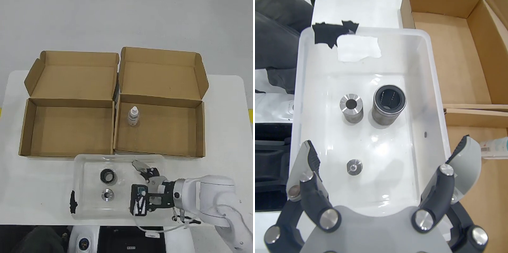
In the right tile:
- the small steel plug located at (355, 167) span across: 2.4 centimeters
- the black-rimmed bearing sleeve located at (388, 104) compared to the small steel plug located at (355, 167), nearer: the small steel plug
